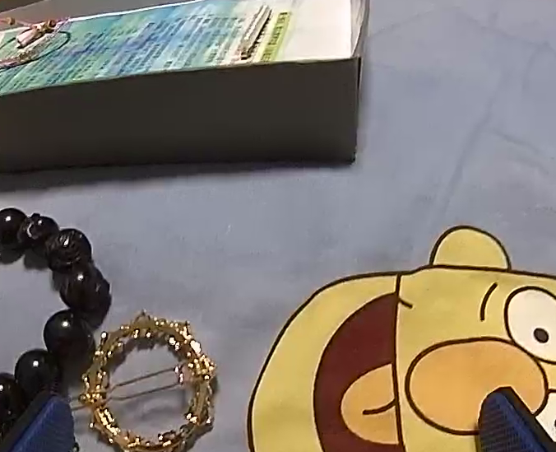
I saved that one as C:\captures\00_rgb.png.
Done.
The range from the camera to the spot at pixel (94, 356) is 13 cm.
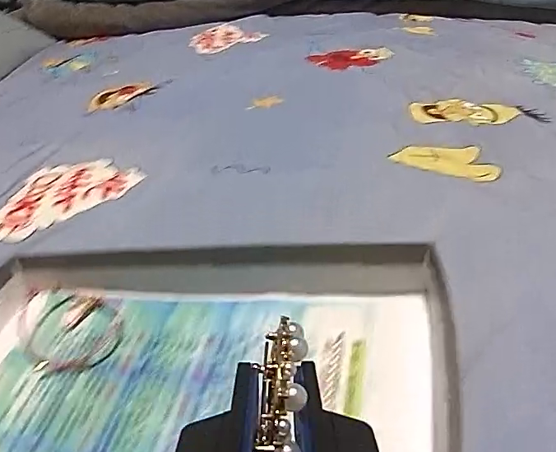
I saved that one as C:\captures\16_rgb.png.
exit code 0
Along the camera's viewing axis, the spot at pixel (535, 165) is 41 cm out.
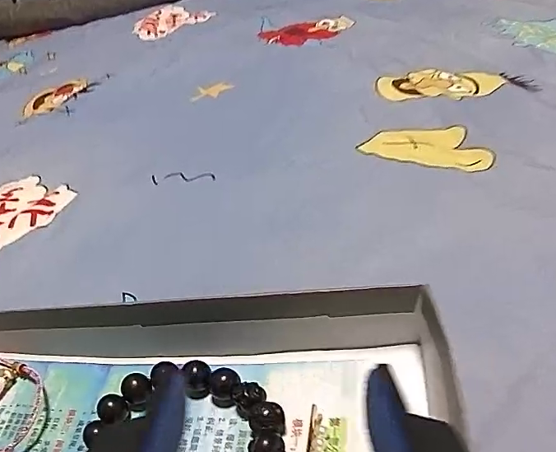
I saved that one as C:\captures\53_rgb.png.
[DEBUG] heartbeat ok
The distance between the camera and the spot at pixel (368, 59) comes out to 54 cm.
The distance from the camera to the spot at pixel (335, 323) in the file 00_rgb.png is 13 cm.
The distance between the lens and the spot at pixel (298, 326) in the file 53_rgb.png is 22 cm.
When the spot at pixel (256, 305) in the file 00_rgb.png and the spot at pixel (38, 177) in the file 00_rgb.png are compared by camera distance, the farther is the spot at pixel (38, 177) in the file 00_rgb.png.
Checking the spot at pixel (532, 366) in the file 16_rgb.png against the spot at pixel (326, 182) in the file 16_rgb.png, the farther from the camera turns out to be the spot at pixel (326, 182) in the file 16_rgb.png.
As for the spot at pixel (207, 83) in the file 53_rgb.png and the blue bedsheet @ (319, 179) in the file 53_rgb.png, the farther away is the spot at pixel (207, 83) in the file 53_rgb.png.
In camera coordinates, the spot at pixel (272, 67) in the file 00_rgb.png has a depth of 14 cm.
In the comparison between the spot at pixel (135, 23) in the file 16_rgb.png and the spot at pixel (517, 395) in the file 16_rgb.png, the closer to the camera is the spot at pixel (517, 395) in the file 16_rgb.png.
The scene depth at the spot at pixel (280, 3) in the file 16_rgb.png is 109 cm.
